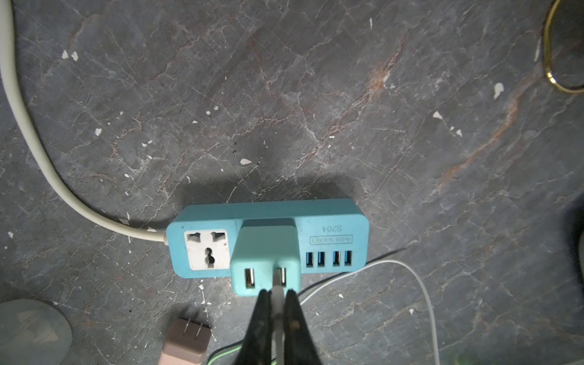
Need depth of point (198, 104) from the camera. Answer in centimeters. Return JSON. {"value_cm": 16.3}
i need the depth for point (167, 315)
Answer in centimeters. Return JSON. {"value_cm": 22.0}
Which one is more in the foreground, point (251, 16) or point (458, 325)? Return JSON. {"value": "point (251, 16)"}
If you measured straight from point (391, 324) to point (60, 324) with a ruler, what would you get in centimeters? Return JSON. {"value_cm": 35.2}
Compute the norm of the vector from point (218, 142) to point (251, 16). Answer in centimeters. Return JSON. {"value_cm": 9.0}
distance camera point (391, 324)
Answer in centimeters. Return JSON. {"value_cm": 22.4}
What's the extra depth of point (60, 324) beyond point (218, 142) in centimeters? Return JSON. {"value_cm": 4.1}
